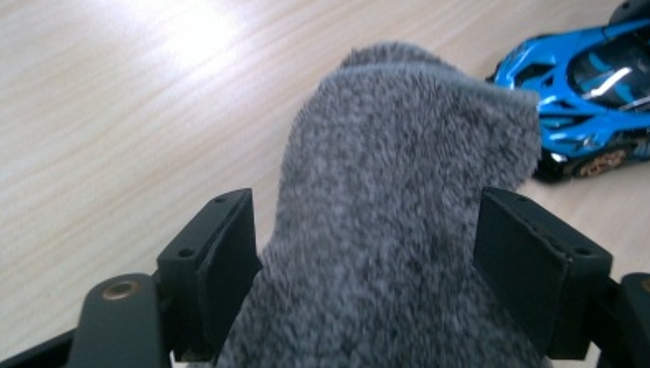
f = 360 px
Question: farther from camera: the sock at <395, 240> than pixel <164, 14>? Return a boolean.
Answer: False

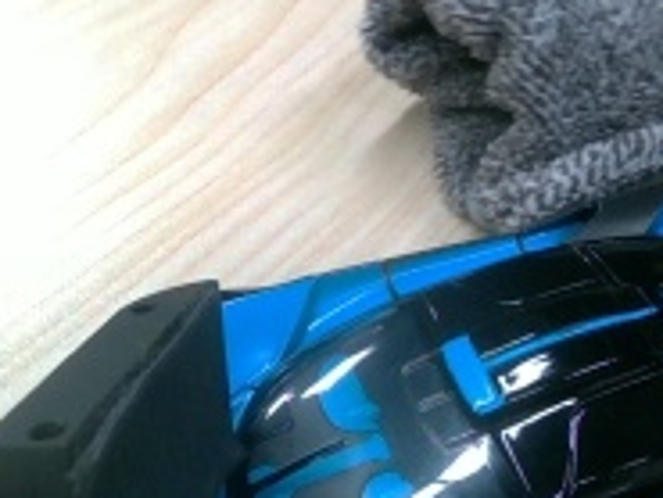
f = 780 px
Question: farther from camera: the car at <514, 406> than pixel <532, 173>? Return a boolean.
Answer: False

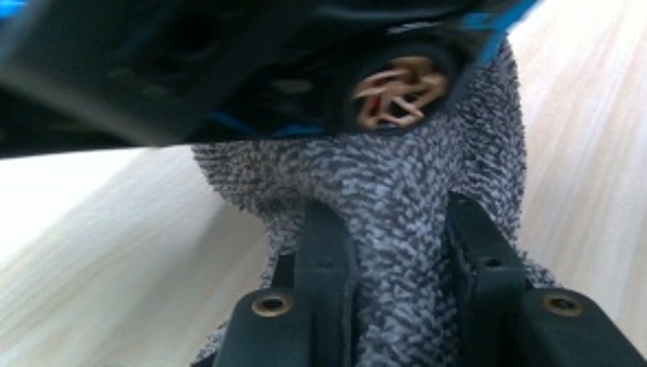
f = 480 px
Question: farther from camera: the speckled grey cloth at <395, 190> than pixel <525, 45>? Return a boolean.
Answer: False

